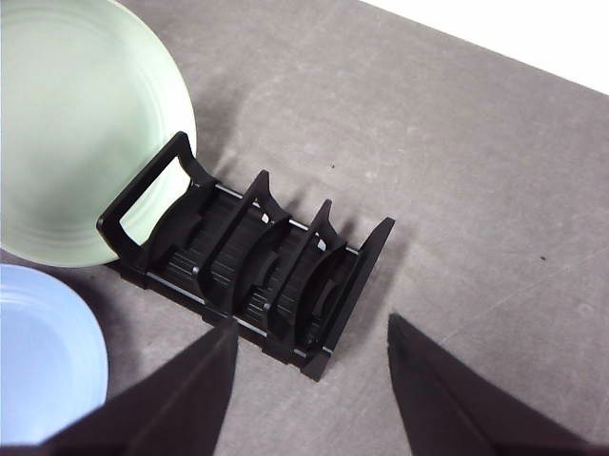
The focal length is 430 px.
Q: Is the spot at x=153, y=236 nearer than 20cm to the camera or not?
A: No
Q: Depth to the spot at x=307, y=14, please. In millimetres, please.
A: Around 573mm.
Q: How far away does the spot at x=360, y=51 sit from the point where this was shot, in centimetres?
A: That's 54.5cm.
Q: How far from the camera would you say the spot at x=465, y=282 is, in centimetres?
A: Roughly 39.3cm.
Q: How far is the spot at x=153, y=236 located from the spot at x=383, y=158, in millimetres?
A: 247mm or so.
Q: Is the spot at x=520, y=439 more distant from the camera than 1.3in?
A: Yes
